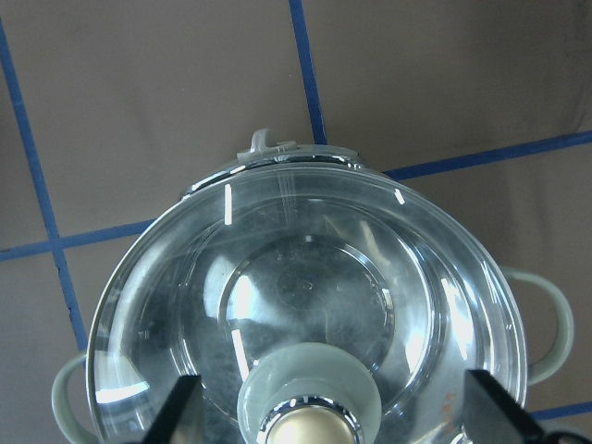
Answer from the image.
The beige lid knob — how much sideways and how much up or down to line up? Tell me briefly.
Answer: Roughly 0.8 centimeters to the left and 2.6 centimeters down.
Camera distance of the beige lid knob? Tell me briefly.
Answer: Somewhere near 17.6 centimeters.
